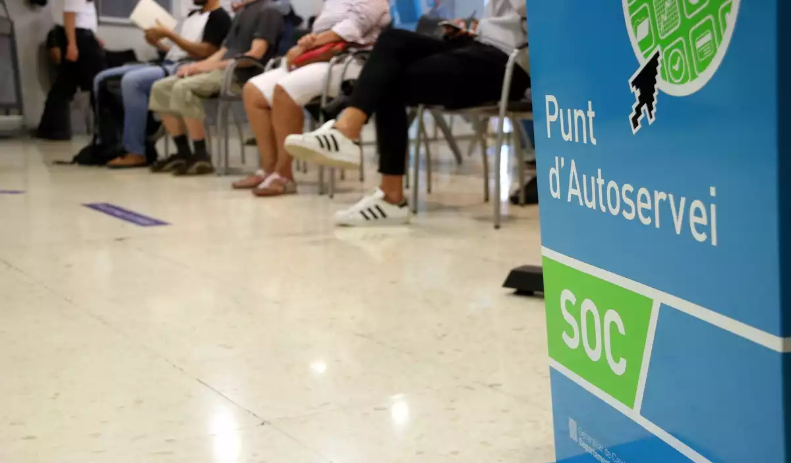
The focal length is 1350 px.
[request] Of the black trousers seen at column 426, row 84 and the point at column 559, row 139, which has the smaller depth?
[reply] the point at column 559, row 139
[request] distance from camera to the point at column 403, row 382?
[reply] 3.10 metres
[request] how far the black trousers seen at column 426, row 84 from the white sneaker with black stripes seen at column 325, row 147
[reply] 0.42 metres
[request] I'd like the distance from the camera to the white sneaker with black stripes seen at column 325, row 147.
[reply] 4.51 metres
